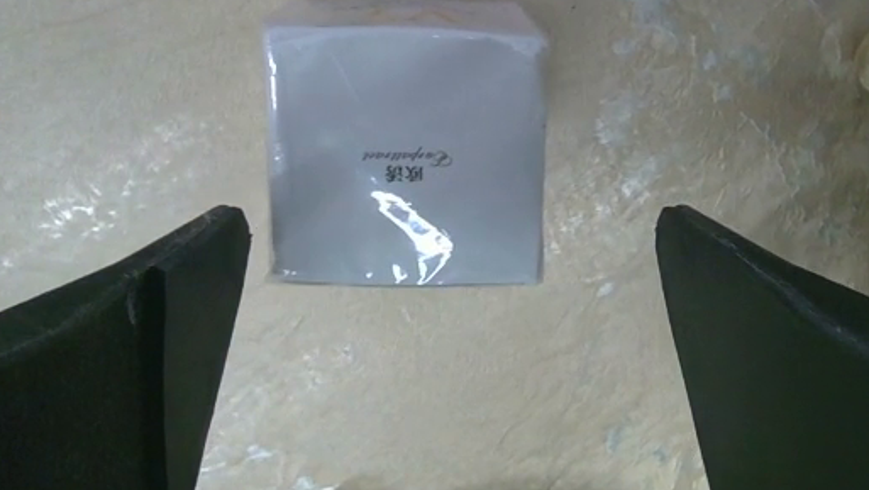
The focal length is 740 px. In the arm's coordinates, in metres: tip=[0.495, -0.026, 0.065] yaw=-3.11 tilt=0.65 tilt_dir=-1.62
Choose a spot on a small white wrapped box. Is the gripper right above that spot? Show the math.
Small white wrapped box: pixel (405, 165)
Spot straight below the gripper: (450, 216)
Offset right in the image ~ -0.010 m
Offset up in the image ~ 0.011 m
Image right, in the arm's axes = (cos(yaw), sin(yaw)) = (cos(-3.11), sin(-3.11)) = (-1.000, -0.032)
Image up, in the arm's axes = (-sin(yaw), cos(yaw)) = (0.032, -1.000)
Move = offset right * image right + offset up * image up = -0.010 * (-1.000, -0.032) + 0.011 * (0.032, -1.000) = (0.010, -0.011) m
Goal = tip + move = (0.495, -0.026) + (0.010, -0.011) = (0.505, -0.037) m
Distance to move = sqrt(0.010**2 + (-0.011)**2) = 0.015 m
Lined up (within 0.02 m)? 0.015 < 0.02, so yes
